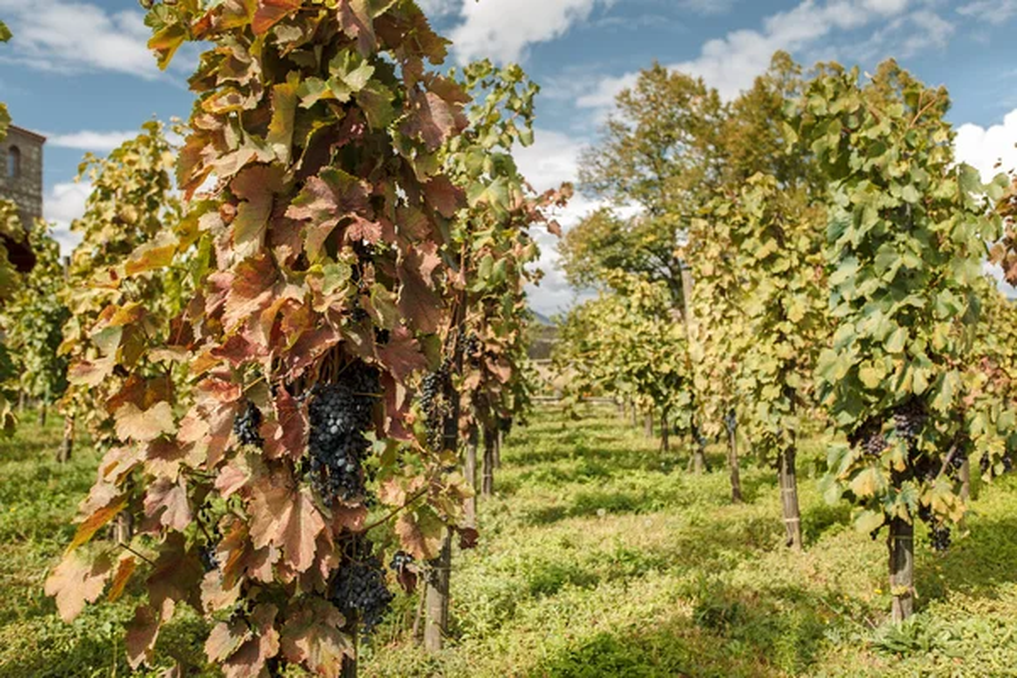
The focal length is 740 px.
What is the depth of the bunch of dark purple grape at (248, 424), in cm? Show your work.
Edge pixels: (248, 401), (249, 445)
True span ≈ 12.4 cm
Apparent span = √((249 − 248)² + (445 − 401)²) = 44 px
Depth = focal length × true span ÷ apparent span = 740 × 12.4 ÷ 44 = 208.5 cm
